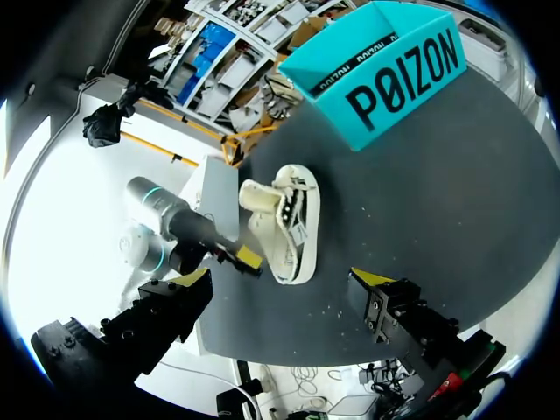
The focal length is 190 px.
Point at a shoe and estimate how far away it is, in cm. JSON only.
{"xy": [297, 223], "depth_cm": 34.1}
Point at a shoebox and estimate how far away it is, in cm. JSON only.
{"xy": [385, 73], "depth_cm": 20.2}
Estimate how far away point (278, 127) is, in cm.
58.9
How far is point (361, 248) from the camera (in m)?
0.288
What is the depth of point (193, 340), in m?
0.892
